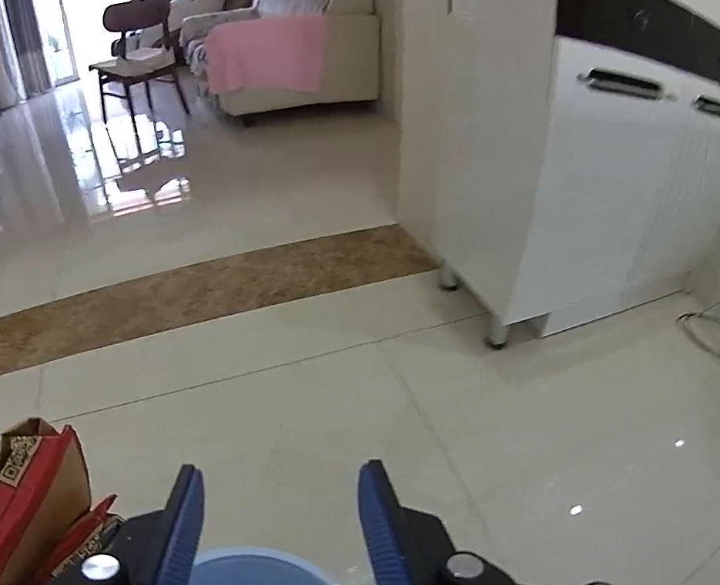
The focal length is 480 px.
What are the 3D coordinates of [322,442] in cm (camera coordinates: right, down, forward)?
(-6.5, 27.3, 83.2)

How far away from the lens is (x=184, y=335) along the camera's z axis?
104.1 centimetres

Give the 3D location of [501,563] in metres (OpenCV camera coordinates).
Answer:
(0.249, 0.424, 0.656)

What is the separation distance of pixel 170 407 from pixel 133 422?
0.082 metres

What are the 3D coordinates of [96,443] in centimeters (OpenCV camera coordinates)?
(-50.6, 28.6, 78.1)

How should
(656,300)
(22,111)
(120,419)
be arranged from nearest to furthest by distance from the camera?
(120,419), (656,300), (22,111)

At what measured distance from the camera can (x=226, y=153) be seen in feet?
6.610

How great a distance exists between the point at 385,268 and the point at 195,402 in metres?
0.632

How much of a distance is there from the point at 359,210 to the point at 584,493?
1099 millimetres

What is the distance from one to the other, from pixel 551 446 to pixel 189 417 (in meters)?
0.719

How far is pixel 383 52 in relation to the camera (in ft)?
7.448

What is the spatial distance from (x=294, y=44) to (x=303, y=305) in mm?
1565

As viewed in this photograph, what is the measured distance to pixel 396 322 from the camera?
111.2cm

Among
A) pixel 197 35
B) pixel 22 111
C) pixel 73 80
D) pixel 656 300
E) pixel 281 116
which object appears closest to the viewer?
pixel 656 300

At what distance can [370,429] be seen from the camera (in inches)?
33.92

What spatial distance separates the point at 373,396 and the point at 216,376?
1.084 feet

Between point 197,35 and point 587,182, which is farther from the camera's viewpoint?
point 197,35

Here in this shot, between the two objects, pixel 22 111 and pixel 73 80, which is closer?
pixel 22 111

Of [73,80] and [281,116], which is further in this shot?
[73,80]

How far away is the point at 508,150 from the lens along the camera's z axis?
85.6 centimetres

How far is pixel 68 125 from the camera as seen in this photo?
2712mm

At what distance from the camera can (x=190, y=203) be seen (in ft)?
5.258

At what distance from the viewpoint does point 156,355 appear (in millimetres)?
989
